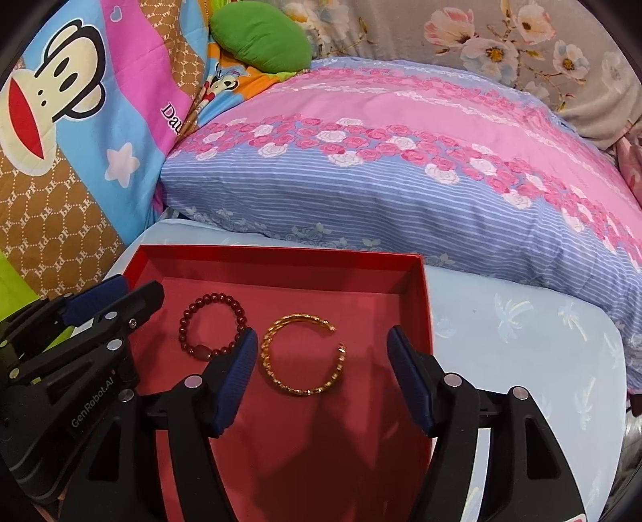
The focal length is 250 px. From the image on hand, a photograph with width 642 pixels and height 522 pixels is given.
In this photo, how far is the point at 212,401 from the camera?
0.07 m

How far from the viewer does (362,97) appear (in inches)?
15.17

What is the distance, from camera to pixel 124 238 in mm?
261

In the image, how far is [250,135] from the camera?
30.6 cm

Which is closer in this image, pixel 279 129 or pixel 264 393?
pixel 264 393

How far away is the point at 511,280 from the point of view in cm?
21.6

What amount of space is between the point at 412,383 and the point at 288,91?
0.58 m

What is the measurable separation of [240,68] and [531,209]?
2.288 ft

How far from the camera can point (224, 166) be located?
0.888ft

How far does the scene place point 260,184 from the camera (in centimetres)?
26.3

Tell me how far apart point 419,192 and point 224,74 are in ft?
1.86

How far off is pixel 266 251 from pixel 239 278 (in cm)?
4.7

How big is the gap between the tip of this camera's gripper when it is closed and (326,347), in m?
0.05

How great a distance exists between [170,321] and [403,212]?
0.789 ft

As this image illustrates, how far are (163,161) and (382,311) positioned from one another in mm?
371

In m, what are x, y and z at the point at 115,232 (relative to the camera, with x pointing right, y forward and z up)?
(-0.274, 0.243, 0.050)

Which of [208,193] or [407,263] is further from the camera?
[208,193]

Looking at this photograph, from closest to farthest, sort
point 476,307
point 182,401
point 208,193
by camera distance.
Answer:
point 182,401, point 476,307, point 208,193

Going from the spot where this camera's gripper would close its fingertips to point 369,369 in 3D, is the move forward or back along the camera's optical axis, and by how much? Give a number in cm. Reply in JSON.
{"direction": "forward", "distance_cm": 3.0}

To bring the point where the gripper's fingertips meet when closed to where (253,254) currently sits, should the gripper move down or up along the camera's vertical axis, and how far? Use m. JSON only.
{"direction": "up", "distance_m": 0.048}

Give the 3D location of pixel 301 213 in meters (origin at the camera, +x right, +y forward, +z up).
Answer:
(-0.023, 0.271, 0.063)

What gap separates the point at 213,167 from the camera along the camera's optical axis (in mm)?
275

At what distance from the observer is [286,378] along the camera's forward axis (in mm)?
160

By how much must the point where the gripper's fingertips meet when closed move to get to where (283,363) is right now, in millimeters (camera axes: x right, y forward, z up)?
(-28, 37, -30)

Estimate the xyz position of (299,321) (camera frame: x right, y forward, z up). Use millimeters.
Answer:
(-17, 184, -39)

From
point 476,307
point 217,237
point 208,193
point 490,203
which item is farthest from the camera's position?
point 208,193

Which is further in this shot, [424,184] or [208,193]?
[208,193]
